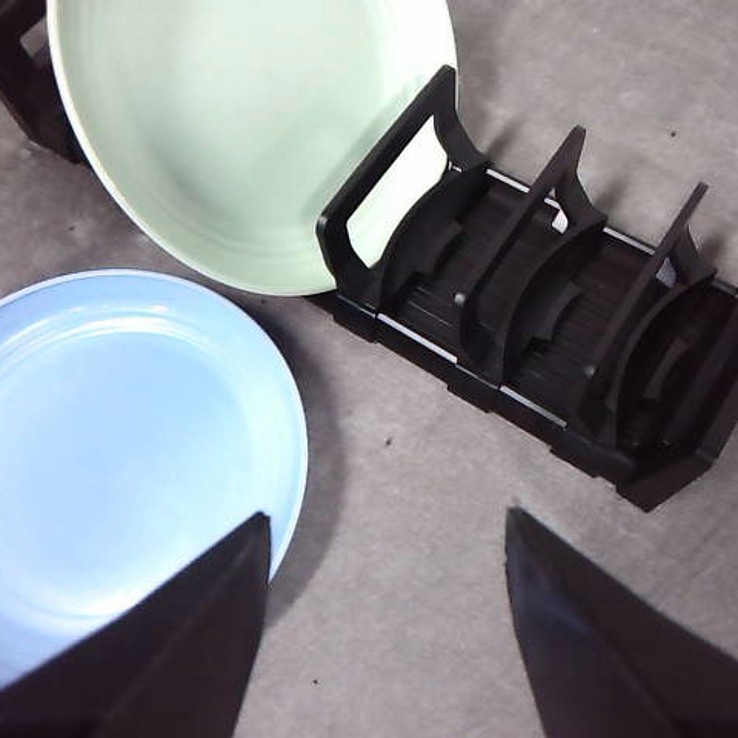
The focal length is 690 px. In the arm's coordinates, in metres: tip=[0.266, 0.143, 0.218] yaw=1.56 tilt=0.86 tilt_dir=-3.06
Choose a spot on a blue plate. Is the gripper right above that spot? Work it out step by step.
Blue plate: at (111, 415)
Where the gripper would land: (425, 648)
Offset right in the picture ≈ -0.151 m
Offset up in the picture ≈ 0.102 m
Picture right, in the arm's axes = (cos(yaw), sin(yaw)) = (cos(1.56), sin(1.56)) = (0.011, 1.000)
Picture up, in the arm's axes = (-sin(yaw), cos(yaw)) = (-1.000, 0.011)
Move = offset right × picture right + offset up × picture up = -0.151 × (0.011, 1.000) + 0.102 × (-1.000, 0.011) = (-0.104, -0.150) m
New position = tip + move = (0.266, 0.143) + (-0.104, -0.150) = (0.162, -0.007) m
Length of the move = √((-0.104)² + (-0.150)²) = 0.183 m
Lined up (within 0.02 m)? 0.183 ≥ 0.02, so no
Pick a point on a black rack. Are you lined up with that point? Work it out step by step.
Black rack: at (606, 342)
Where the gripper would land: (425, 648)
Offset right in the picture ≈ 0.072 m
Offset up in the picture ≈ 0.099 m
Picture right, in the arm's axes = (cos(yaw), sin(yaw)) = (cos(1.56), sin(1.56)) = (0.011, 1.000)
Picture up, in the arm's axes = (-sin(yaw), cos(yaw)) = (-1.000, 0.011)
Move = offset right × picture right + offset up × picture up = 0.072 × (0.011, 1.000) + 0.099 × (-1.000, 0.011) = (-0.098, 0.073) m
New position = tip + move = (0.266, 0.143) + (-0.098, 0.073) = (0.168, 0.216) m
Length of the move = √((-0.098)² + 0.073²) = 0.122 m
Lined up (within 0.02 m)? 0.122 ≥ 0.02, so no
